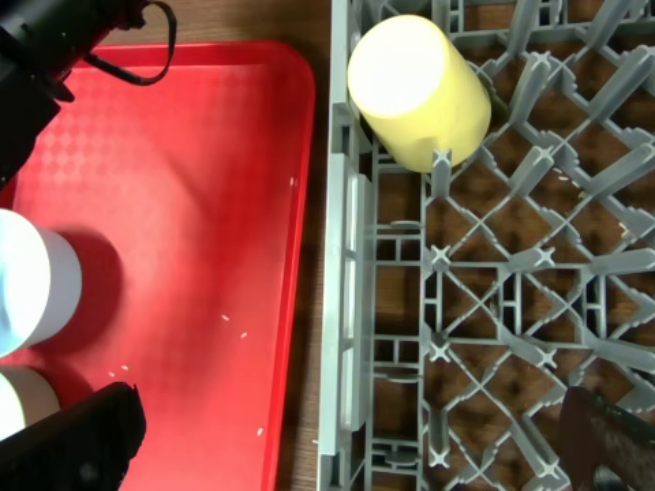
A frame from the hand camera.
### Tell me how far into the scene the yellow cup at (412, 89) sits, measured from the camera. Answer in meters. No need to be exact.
Maybe 0.23 meters.

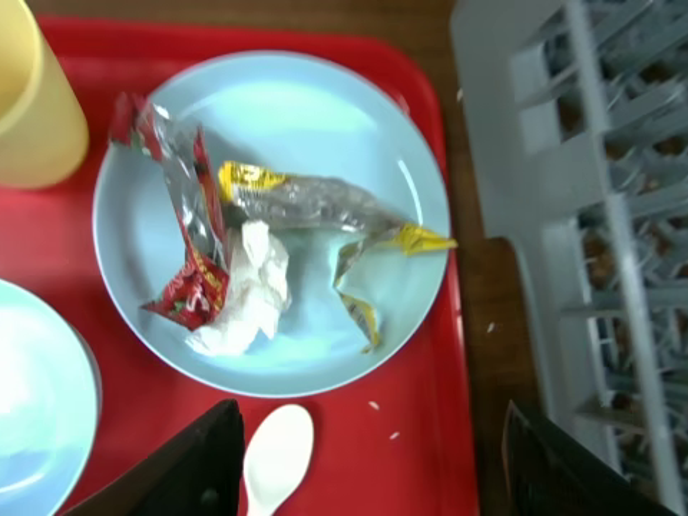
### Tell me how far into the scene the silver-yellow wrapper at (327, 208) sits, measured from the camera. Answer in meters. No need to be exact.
Maybe 0.22 meters.

